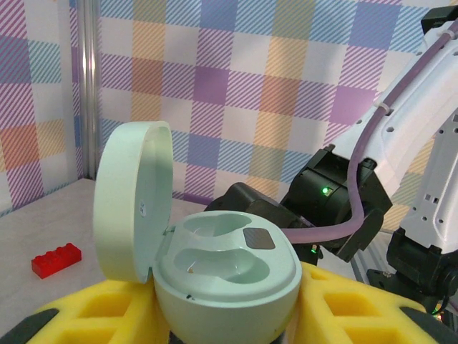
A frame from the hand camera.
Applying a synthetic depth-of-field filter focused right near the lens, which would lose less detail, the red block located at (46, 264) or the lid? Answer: The lid.
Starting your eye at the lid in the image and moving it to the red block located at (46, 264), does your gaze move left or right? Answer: Left.
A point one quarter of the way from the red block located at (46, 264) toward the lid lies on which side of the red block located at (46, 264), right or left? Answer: Right.
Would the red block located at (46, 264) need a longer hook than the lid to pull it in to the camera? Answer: Yes.
